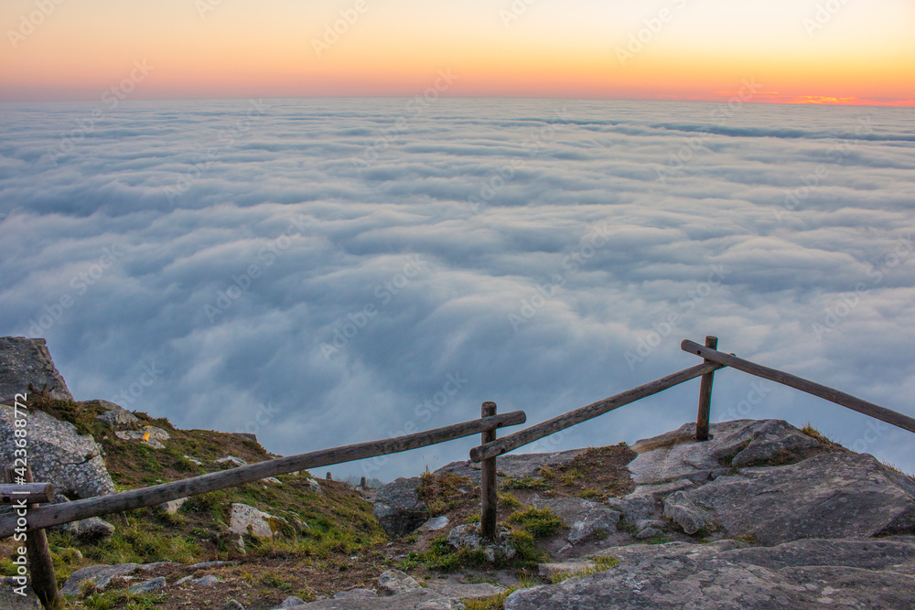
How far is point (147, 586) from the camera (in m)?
4.367
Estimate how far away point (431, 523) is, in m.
6.145
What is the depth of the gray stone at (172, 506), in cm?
706.4
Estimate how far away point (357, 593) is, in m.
4.219
